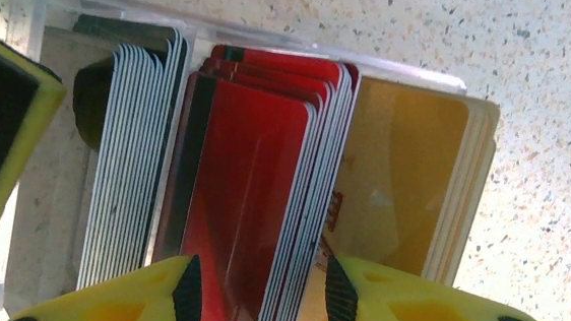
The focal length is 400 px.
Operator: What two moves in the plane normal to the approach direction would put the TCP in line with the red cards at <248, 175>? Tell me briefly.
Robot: It needs 0.4 cm left and 2.2 cm up.
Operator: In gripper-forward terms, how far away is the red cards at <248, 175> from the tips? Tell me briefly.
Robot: The red cards at <248, 175>: 0.9 cm.
